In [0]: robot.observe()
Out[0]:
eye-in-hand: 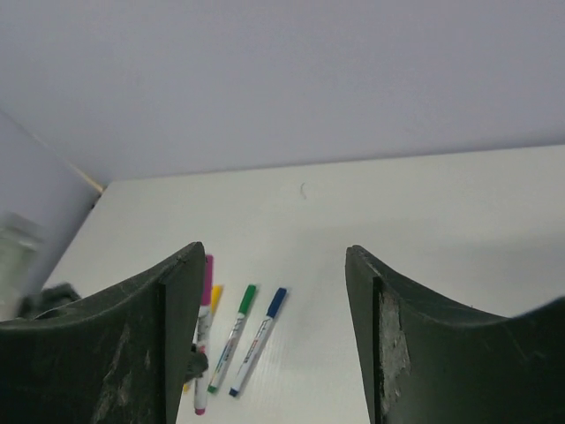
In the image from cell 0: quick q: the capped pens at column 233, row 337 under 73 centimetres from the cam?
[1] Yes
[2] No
1
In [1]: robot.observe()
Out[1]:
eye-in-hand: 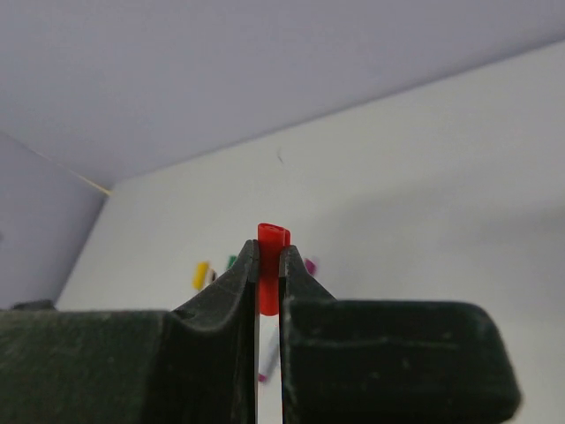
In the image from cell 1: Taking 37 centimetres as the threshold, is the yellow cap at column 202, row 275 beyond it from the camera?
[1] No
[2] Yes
2
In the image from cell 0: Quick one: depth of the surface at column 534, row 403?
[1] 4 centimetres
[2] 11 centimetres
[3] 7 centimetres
1
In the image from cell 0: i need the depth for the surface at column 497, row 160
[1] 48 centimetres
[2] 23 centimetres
1
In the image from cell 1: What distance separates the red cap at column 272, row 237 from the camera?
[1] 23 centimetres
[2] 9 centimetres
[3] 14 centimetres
3
